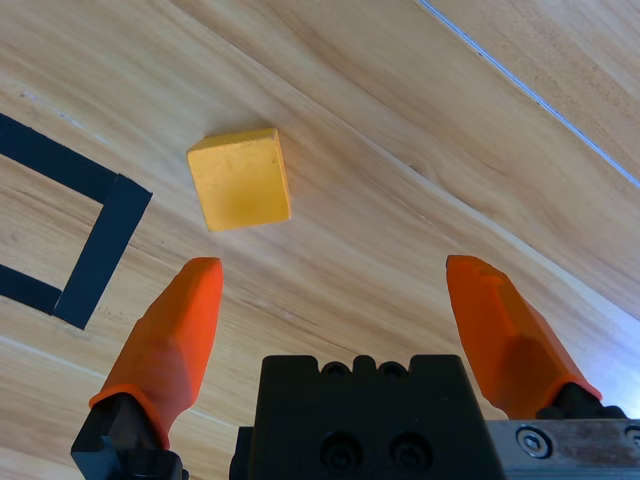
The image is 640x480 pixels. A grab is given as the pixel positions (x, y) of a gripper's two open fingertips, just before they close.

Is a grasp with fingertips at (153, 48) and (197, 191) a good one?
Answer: No

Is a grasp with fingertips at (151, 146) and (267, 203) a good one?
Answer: No

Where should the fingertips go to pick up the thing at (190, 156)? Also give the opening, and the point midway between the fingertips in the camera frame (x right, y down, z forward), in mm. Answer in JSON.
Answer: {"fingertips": [[186, 183], [306, 162]], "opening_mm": 63, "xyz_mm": [-38, -39, 201]}

